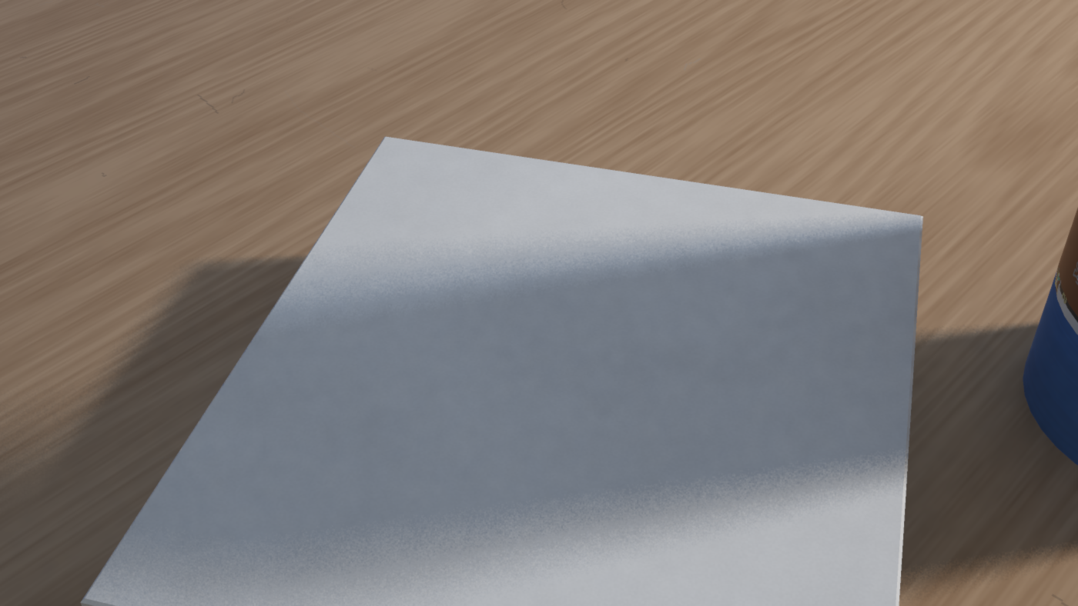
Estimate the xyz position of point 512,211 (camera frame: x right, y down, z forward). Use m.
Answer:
(-0.008, -0.028, 0.394)

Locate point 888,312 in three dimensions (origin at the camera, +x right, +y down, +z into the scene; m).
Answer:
(0.099, 0.003, 0.357)

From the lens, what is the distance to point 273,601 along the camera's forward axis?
28.3 centimetres

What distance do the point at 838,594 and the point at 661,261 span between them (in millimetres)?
124

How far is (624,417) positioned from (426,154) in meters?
0.135

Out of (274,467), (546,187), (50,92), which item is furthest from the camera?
(50,92)

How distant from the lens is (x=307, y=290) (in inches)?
14.39

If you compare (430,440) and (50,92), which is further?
(50,92)

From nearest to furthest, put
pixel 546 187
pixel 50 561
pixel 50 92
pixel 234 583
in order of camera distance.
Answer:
1. pixel 234 583
2. pixel 50 561
3. pixel 546 187
4. pixel 50 92

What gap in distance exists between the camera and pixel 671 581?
0.942 feet

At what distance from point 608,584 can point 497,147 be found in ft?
0.853

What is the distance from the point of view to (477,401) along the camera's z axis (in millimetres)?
331

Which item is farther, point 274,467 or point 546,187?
point 546,187

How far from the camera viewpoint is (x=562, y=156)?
50.6 cm

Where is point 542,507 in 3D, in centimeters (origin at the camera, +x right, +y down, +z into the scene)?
(0.1, 4.9, 30.4)

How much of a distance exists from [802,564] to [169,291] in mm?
252

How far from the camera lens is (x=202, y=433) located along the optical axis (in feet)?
1.058

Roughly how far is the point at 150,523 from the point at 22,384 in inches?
5.23

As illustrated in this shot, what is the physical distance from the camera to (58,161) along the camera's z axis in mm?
505

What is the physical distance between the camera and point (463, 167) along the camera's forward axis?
1.354 ft

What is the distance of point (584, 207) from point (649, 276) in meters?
0.039

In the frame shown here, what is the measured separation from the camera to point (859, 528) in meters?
0.298
